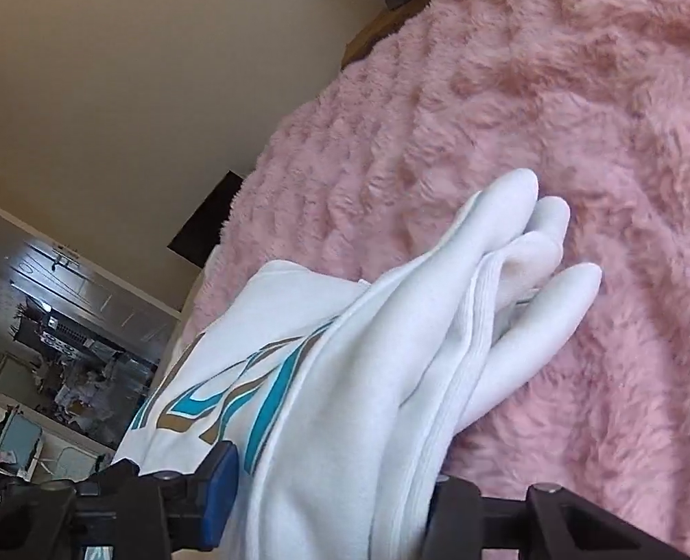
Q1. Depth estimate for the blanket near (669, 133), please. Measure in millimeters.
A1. Approx. 213 millimeters

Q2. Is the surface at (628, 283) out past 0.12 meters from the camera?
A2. Yes

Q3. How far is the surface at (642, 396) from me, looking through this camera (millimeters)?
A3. Approx. 170 millimeters

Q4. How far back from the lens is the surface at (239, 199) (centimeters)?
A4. Approx. 85.5 centimeters

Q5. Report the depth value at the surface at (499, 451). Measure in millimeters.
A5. Approx. 214 millimeters

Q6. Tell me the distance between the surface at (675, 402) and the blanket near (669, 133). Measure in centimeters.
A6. Approx. 13.8 centimeters

